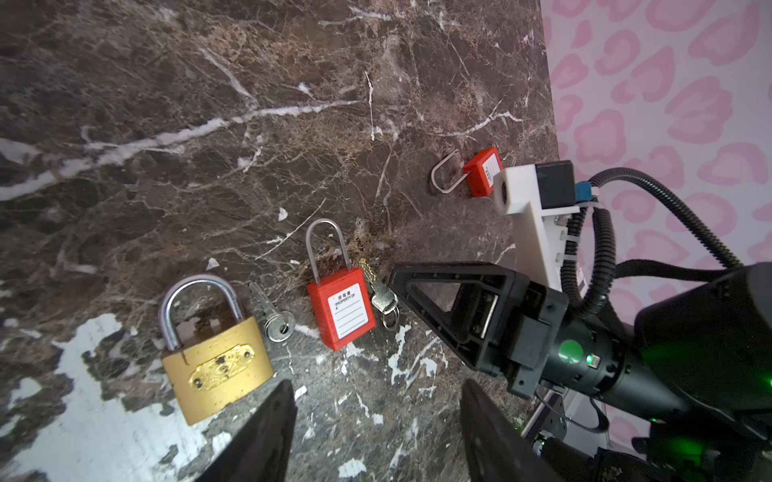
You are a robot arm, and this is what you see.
[request] If a hand at the photo's centre reaches for the brass padlock at (215,370), does it go right or left?
1. right 2. left
[reply] 2.
[request] If this photo were flipped left-to-right, would the red padlock at (339,292) be to the right or left of the brass padlock at (215,370)?
1. left 2. right
[reply] 1.
